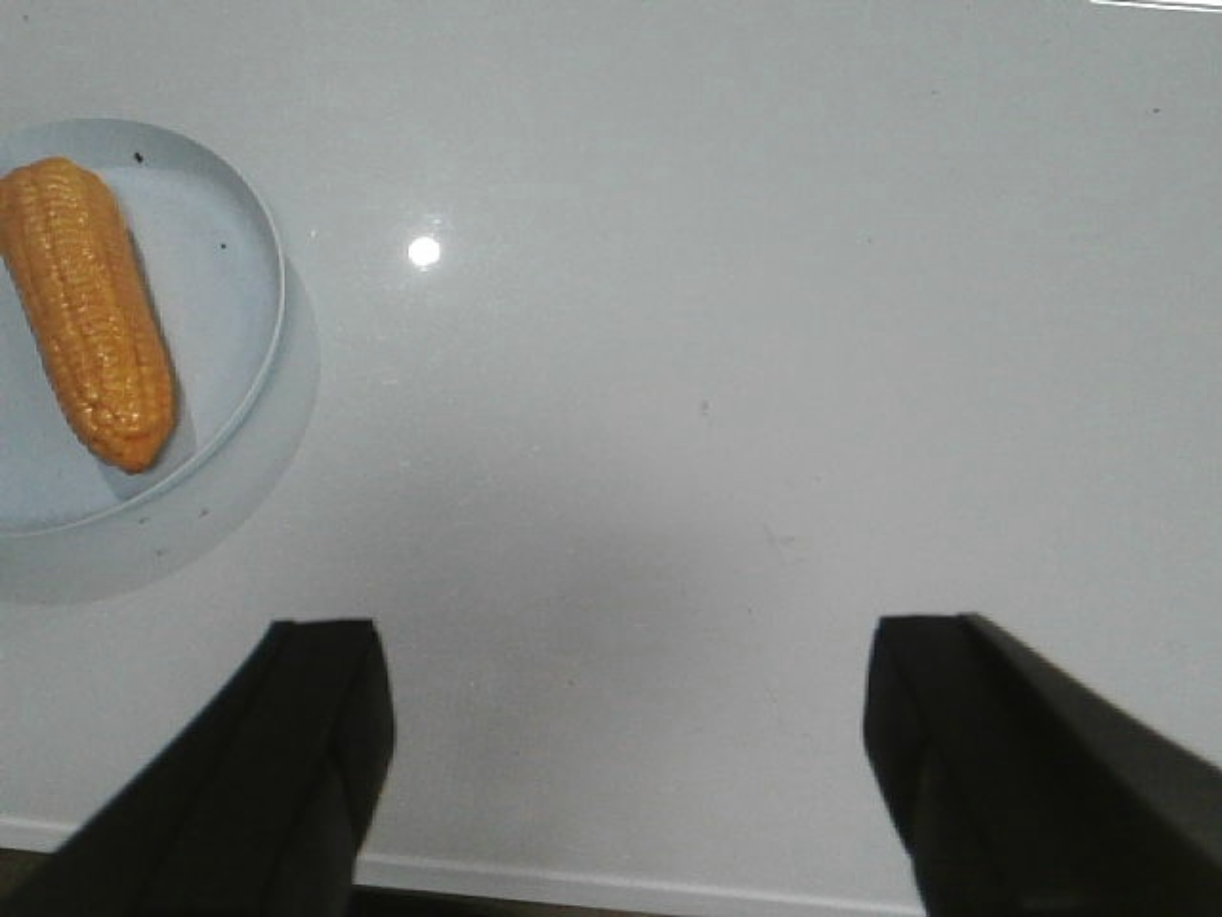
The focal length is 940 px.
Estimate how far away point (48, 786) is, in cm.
33.5
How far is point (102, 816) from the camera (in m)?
0.075
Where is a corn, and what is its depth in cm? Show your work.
Pixel: (65, 243)
Edges: (34, 162), (148, 464)
Size in the image = sqrt((148 - 34)**2 + (464 - 162)**2) = 323 px
Physical size ~ 12.9 cm
Depth = focal length * physical size / size in the image = 940 * 12.9 / 323 = 37.5 cm
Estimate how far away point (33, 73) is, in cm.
44.1
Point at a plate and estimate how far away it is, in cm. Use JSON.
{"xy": [201, 228], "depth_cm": 41.0}
